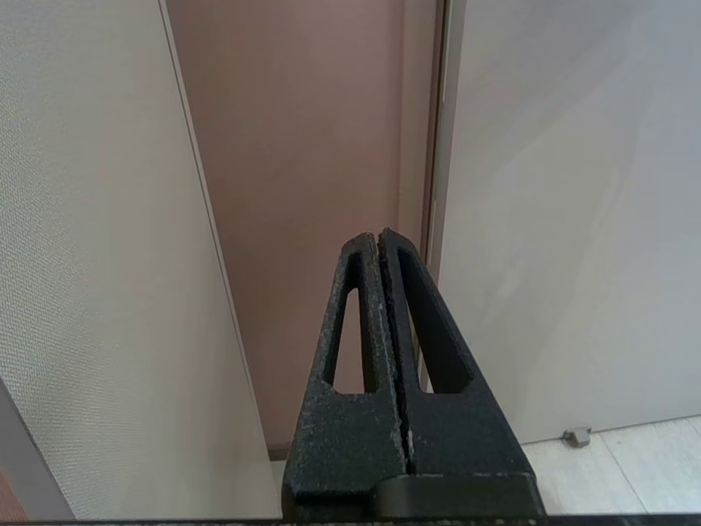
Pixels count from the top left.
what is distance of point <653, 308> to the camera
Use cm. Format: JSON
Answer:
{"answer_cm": 78.4}
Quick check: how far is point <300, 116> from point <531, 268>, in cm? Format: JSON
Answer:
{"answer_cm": 39.3}
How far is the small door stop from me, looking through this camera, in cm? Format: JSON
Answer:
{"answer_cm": 95.2}
